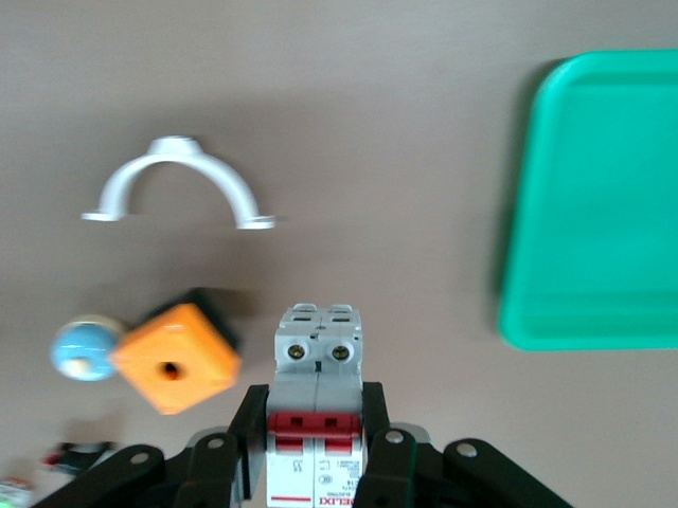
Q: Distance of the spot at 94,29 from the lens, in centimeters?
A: 30.2
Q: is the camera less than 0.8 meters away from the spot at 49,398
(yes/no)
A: Yes
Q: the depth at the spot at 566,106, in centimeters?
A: 33.3
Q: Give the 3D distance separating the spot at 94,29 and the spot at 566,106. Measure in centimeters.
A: 37.2
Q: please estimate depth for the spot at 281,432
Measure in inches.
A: 5.5
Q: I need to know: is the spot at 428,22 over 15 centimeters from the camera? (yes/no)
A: Yes
